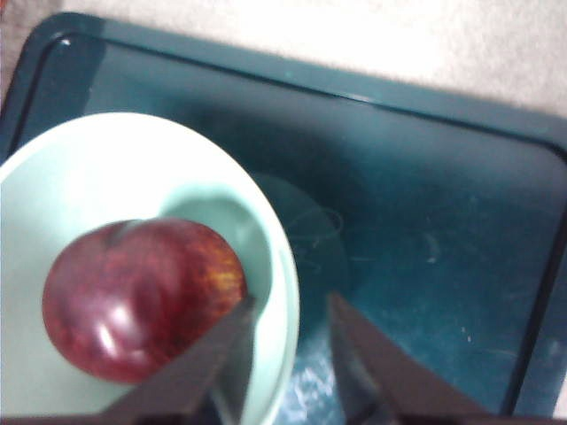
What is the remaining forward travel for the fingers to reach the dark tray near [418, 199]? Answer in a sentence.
It's 1.6 inches.

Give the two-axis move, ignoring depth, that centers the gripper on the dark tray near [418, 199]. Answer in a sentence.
Shift 1.9 inches right and 0.8 inches up.

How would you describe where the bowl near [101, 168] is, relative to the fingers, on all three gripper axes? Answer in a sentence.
Travel 2.6 inches left, 1.4 inches up and 1.2 inches forward.

